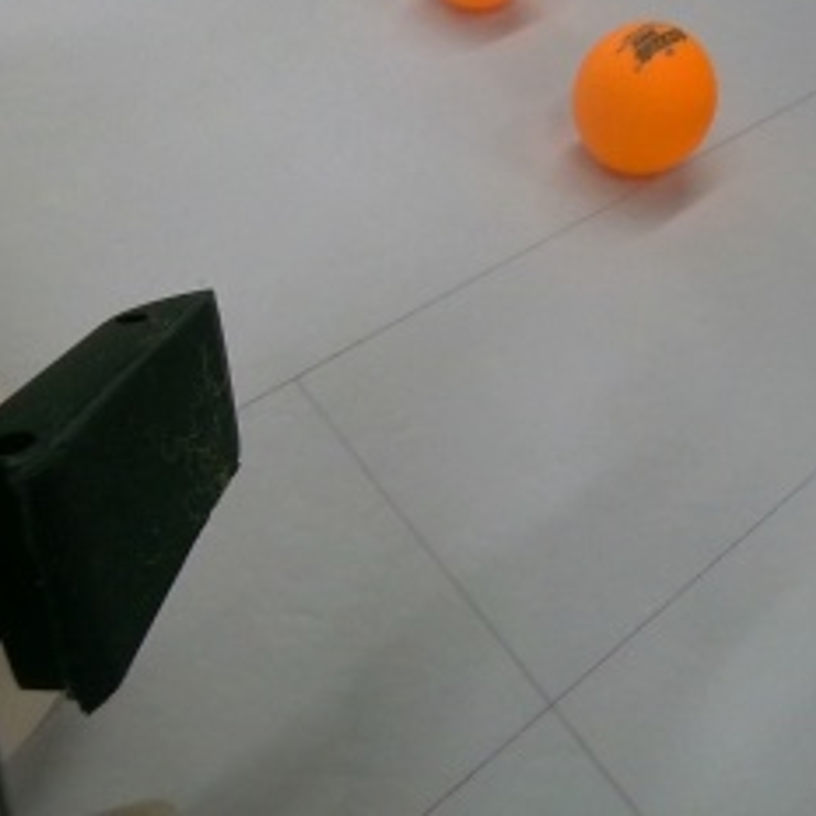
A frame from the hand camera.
To grasp the orange ball at (649, 78), the gripper must open about 37 millimeters.
